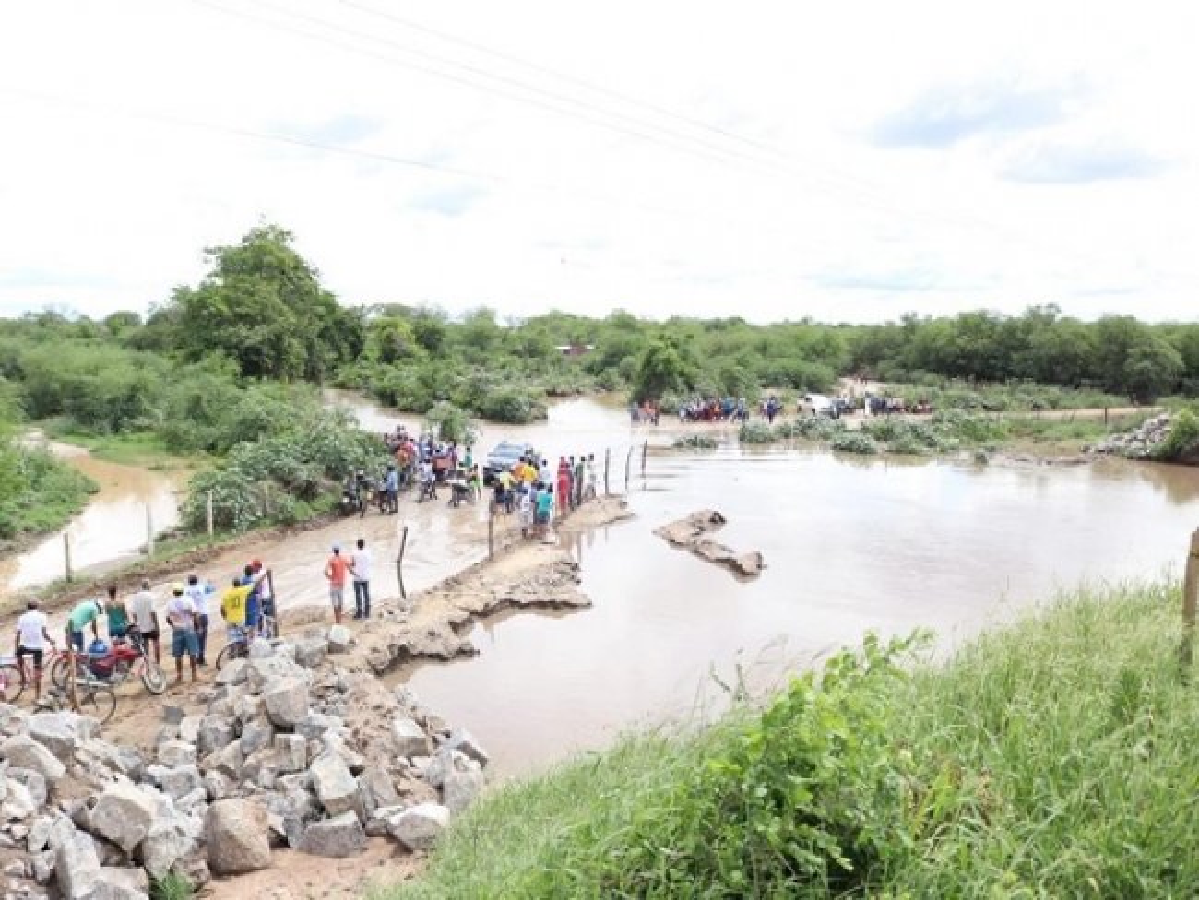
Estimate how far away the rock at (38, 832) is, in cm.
761.7
